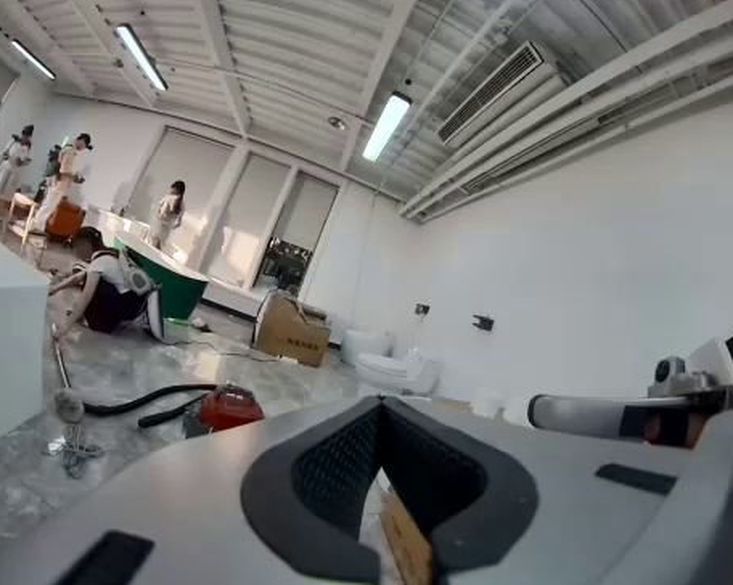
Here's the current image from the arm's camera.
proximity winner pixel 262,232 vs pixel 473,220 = pixel 473,220
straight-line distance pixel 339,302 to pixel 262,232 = 1.69 metres
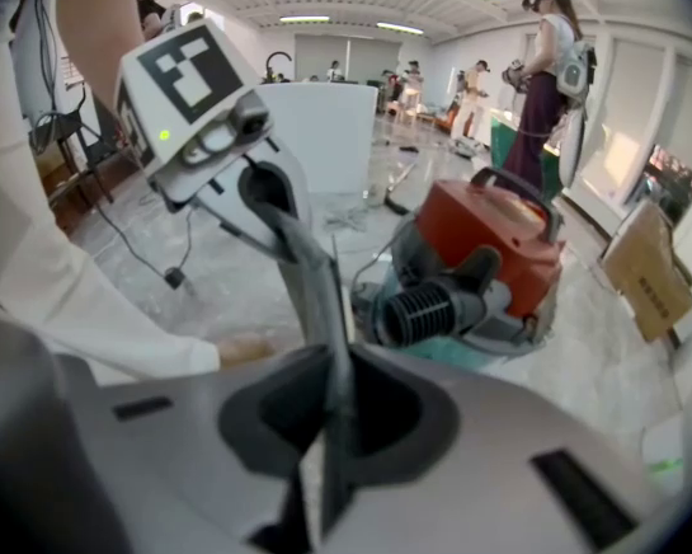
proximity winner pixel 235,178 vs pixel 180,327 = pixel 235,178
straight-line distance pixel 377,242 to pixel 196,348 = 0.71 metres
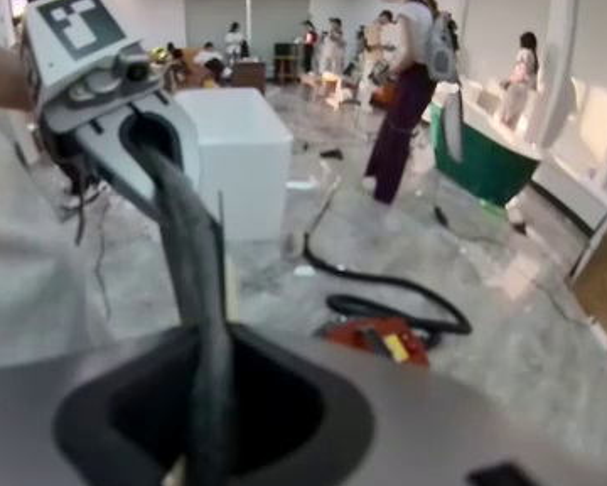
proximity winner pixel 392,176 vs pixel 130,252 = pixel 130,252
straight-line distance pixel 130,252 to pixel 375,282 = 1.28 metres
